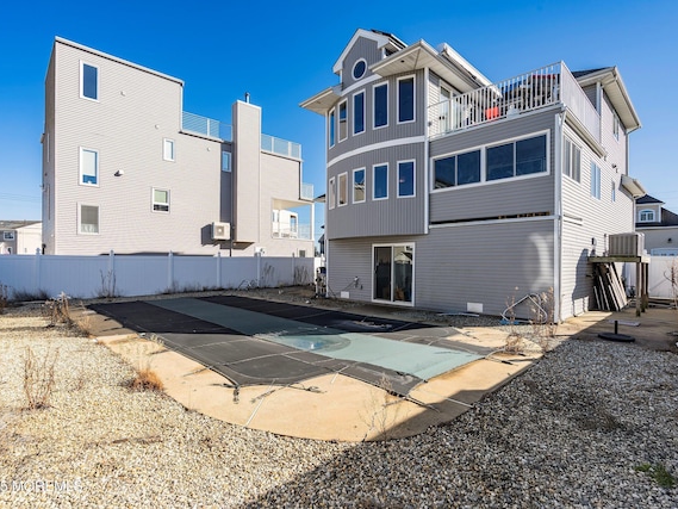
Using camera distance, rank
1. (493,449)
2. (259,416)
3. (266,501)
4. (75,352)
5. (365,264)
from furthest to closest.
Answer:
(365,264), (75,352), (259,416), (493,449), (266,501)

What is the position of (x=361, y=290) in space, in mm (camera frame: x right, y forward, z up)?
(850, 13088, -1331)

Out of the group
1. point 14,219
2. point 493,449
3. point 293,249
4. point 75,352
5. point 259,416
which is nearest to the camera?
point 493,449

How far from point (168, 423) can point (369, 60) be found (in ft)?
40.8

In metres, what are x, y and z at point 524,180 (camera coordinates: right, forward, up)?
(4.84, 9.07, 1.92)

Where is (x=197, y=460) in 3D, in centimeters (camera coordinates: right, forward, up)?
(-109, 274, -159)

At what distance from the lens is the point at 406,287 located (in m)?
11.7

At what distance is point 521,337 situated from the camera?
6.61 meters

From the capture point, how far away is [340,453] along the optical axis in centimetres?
286

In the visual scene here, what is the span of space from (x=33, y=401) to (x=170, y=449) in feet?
6.16

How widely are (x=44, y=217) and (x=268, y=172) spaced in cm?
1184

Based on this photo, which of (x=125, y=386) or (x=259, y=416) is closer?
(x=259, y=416)

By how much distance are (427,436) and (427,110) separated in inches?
400

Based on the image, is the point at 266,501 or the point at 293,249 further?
the point at 293,249

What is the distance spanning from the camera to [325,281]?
1479 cm

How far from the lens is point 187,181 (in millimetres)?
18861

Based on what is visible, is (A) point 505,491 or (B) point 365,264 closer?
(A) point 505,491

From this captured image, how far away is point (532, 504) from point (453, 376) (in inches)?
101

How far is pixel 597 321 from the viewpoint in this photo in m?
9.08

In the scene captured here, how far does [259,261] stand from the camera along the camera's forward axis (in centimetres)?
1868

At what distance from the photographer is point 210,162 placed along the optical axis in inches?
776

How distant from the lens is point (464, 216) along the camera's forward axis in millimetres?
10205

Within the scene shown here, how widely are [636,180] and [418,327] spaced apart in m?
14.2
